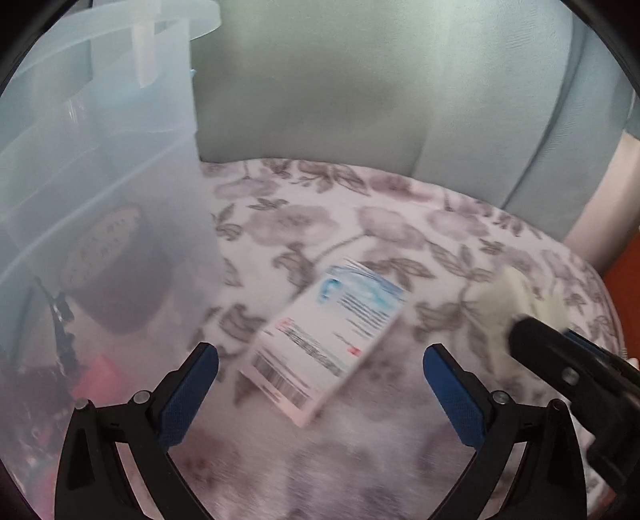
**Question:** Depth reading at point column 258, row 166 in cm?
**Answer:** About 25.8 centimeters.

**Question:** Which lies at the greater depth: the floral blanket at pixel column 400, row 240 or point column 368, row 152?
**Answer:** Point column 368, row 152 is further away.

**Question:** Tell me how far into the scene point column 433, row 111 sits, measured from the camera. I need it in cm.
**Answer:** Estimated at 15.9 centimeters.

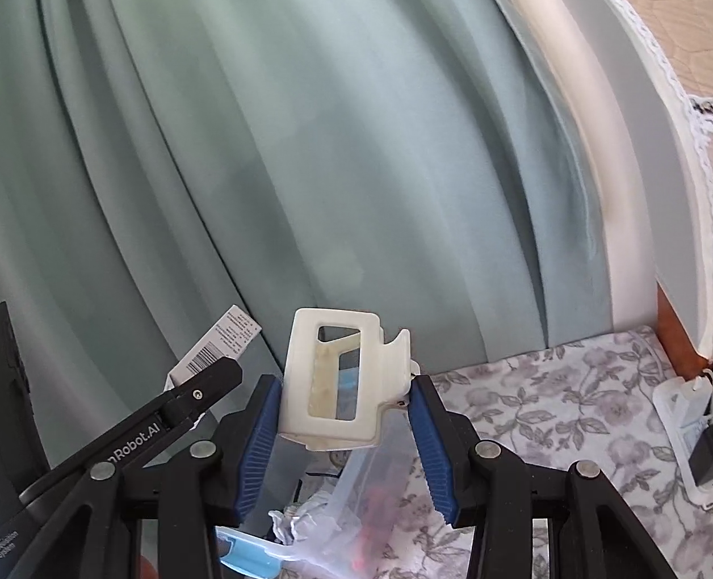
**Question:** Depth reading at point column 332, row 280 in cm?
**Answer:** About 54.7 centimeters.

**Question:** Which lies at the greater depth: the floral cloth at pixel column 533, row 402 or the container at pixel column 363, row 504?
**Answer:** The floral cloth is further away.

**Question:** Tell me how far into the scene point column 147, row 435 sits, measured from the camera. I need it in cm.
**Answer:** Estimated at 11.1 centimeters.

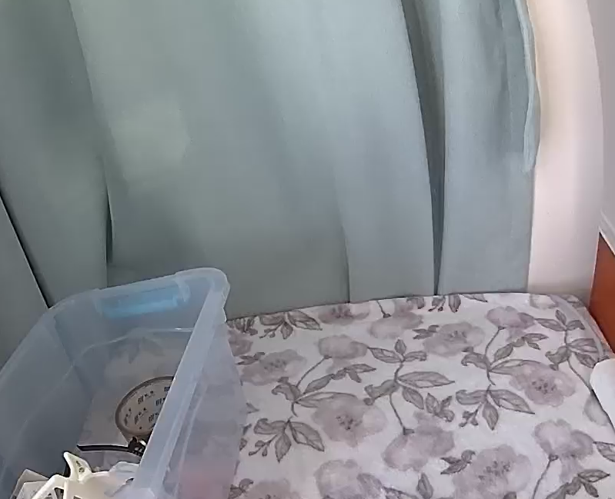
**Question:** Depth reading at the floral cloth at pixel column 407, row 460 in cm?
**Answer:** About 38.8 centimeters.

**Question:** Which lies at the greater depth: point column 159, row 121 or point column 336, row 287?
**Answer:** Point column 336, row 287 is further away.

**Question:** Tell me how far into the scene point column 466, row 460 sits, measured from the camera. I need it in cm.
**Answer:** Estimated at 37.5 centimeters.

